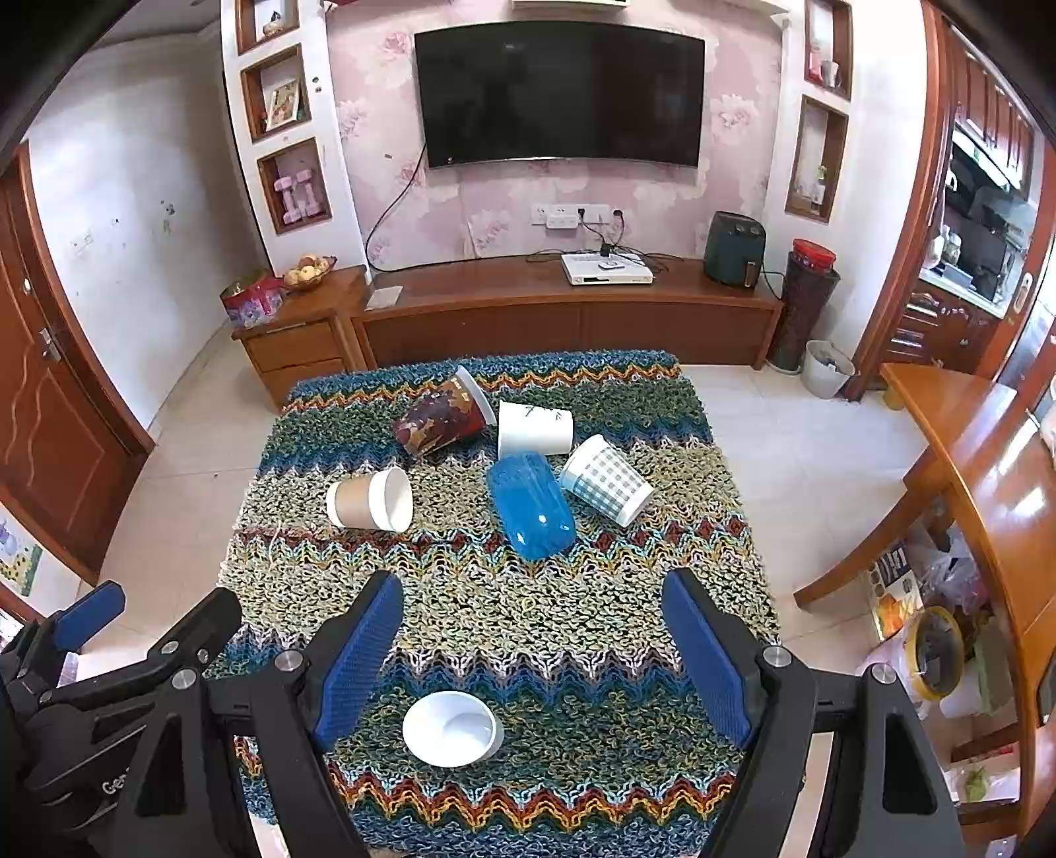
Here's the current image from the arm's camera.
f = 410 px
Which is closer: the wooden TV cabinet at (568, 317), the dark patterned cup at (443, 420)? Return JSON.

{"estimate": "dark patterned cup"}

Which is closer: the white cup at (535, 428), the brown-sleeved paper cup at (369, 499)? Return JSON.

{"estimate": "brown-sleeved paper cup"}

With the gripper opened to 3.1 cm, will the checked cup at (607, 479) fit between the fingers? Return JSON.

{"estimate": false}

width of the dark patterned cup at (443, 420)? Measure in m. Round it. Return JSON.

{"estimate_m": 0.07}

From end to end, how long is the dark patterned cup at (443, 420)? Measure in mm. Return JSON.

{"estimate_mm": 117}

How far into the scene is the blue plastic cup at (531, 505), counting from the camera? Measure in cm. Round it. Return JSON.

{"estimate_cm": 40}

